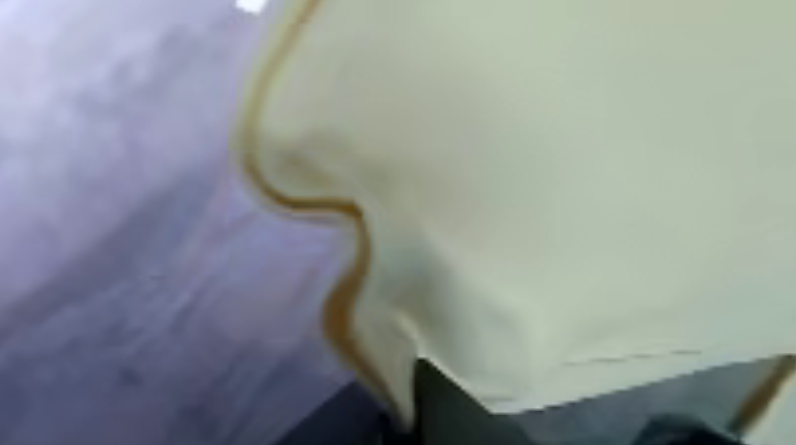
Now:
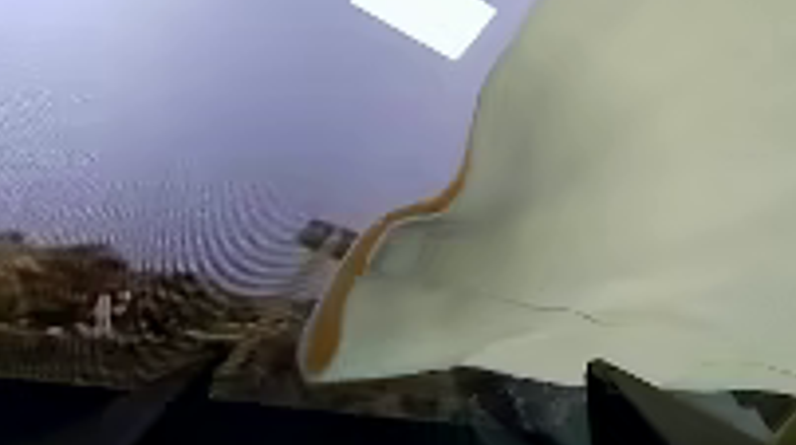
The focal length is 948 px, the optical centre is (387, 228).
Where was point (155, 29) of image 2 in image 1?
out of view
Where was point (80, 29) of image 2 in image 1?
out of view
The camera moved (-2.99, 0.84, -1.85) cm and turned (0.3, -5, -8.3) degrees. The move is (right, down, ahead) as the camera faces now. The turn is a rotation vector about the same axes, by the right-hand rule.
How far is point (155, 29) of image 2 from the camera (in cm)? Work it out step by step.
Match in image 1: out of view, so can't triangulate
Depth by eye ≈ 13.6 cm
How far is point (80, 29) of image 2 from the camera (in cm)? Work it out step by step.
Match in image 1: out of view, so can't triangulate
Depth by eye ≈ 13.0 cm
